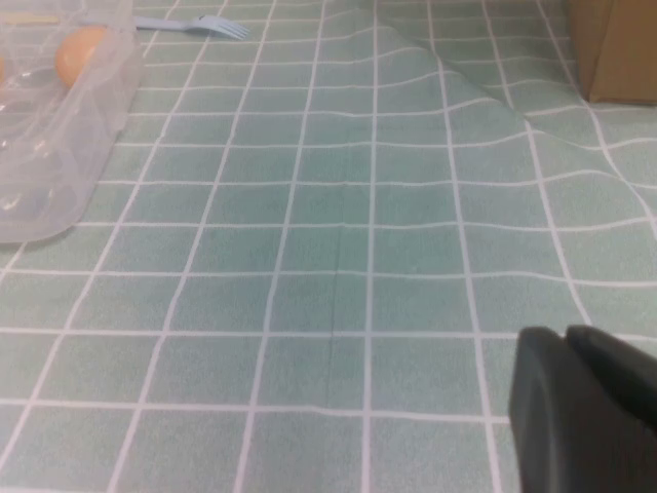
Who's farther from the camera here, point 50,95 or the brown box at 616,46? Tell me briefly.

Looking at point 50,95 and the brown box at 616,46, the one further back is point 50,95.

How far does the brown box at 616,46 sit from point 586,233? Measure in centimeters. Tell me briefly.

The distance of point 586,233 from the brown box at 616,46 is about 13.9 centimeters.

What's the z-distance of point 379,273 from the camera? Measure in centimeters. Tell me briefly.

Point 379,273 sits 30.8 centimeters from the camera.

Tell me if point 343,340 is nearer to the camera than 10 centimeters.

no

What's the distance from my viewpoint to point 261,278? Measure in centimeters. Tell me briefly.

Relative to the camera, point 261,278 sits at a depth of 31.3 centimeters.

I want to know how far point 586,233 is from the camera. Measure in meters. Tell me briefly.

The distance between the lens and point 586,233 is 0.318 meters.

